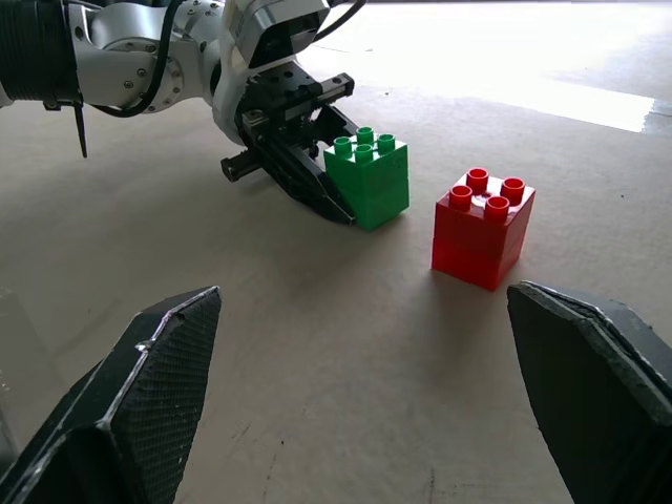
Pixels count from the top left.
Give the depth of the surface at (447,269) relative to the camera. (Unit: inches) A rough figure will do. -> 8in
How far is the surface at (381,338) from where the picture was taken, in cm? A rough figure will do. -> 18cm
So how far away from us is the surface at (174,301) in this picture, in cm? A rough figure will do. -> 8cm
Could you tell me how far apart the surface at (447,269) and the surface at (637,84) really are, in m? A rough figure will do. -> 0.27m
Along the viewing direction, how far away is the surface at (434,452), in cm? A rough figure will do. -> 14cm
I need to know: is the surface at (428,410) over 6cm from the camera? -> yes
